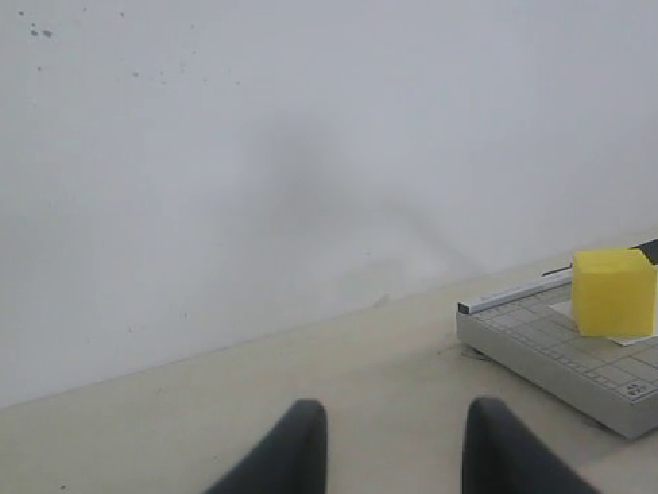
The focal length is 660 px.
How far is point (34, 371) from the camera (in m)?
0.621
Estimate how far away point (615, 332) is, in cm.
58.6
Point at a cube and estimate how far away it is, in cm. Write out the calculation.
Location: (612, 280)
Endpoints: (614, 250), (614, 335)
Size in the image = 335 − 250 = 85 px
True size ≈ 7.8 cm
Distance = focal length × true size ÷ size in the image = 660 × 7.8 ÷ 85 = 60.6 cm
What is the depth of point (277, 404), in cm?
59.6
